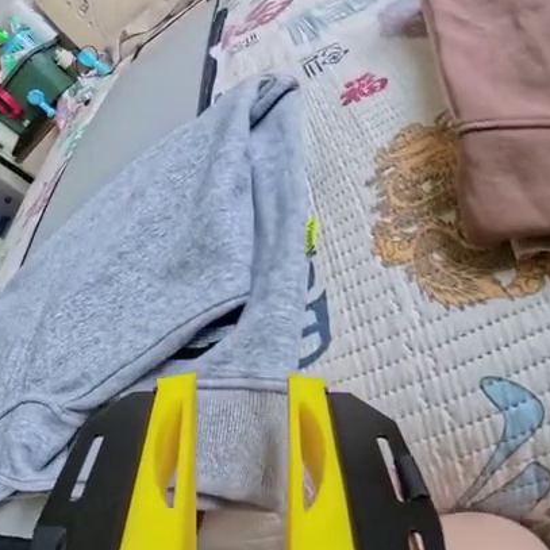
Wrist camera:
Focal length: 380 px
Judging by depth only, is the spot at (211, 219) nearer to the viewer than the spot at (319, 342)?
no
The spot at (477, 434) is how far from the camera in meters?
about 0.186 m
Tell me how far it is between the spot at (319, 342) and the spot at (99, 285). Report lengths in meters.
about 0.240 m
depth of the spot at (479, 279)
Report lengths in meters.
about 0.227 m
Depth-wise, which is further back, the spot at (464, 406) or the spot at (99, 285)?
the spot at (99, 285)
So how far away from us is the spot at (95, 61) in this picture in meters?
about 1.916 m
